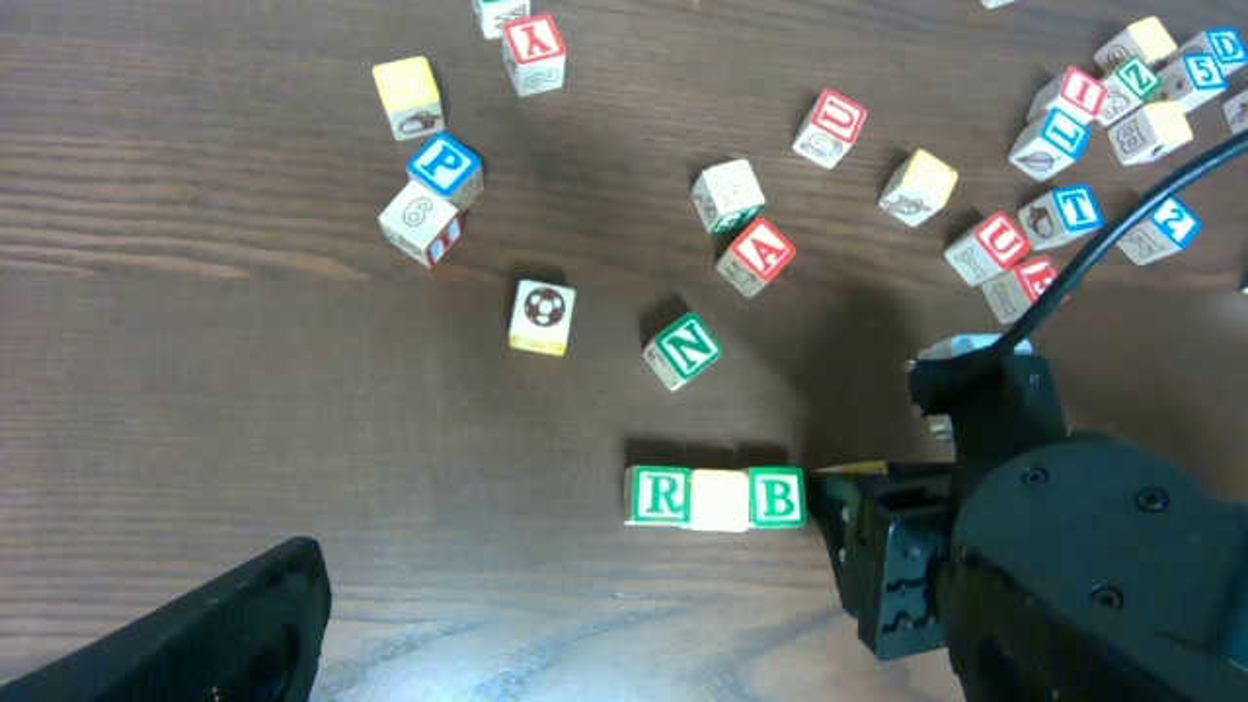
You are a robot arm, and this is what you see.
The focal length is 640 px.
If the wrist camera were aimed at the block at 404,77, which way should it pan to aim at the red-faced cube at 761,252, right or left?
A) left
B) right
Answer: B
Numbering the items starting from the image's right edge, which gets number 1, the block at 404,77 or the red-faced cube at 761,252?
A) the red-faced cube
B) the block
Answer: A
